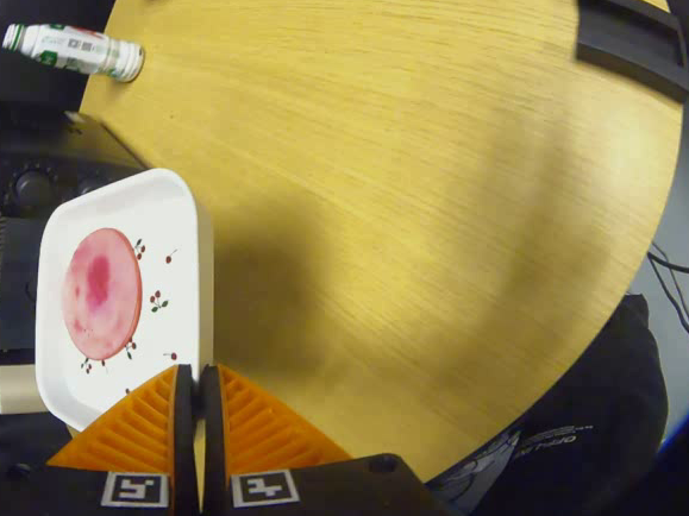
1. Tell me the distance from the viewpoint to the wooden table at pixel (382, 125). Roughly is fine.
Around 10 inches
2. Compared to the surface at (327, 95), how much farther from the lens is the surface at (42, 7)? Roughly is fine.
Around 7 inches
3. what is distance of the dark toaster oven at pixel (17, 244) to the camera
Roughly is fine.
Around 11 inches
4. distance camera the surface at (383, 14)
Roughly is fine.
Around 9 inches
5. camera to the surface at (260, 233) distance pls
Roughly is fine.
Around 12 inches
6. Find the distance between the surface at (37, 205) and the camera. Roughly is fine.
Around 11 inches
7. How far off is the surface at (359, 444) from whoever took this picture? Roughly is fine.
Around 11 inches
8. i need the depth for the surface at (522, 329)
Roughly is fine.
Around 8 inches
